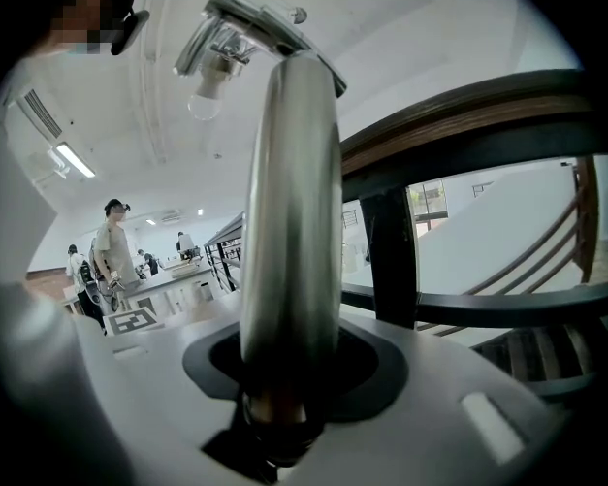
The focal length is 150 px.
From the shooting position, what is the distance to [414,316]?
0.508 ft

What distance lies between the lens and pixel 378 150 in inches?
5.14

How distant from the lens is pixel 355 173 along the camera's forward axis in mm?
160

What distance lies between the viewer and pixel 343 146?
157 mm

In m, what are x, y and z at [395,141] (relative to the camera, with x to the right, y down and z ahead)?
(0.092, -0.101, 0.115)

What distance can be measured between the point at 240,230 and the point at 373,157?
1.800 ft

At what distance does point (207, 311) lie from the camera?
16.82 inches

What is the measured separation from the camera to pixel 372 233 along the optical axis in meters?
0.173

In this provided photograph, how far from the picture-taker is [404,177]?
0.127 metres

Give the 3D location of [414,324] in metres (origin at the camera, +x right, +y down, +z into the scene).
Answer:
(0.148, 0.109, 0.156)

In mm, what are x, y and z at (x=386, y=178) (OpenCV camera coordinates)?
(90, -70, 140)

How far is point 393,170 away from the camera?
131mm

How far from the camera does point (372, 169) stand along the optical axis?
0.145 m
